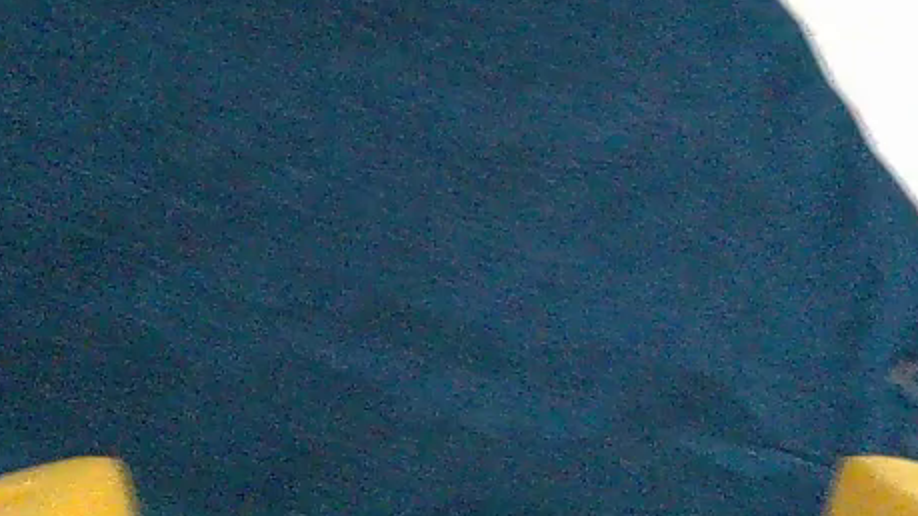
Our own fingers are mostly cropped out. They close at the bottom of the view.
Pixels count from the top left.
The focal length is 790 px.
Input: Within 1 centimetre, is the end effector aimed at the denim at (349, 155)? Return a boolean.
Output: False
Input: Along the tool's pointing axis, how far past the tip is the denim at (349, 155) (centimetres)?
Output: 11.9
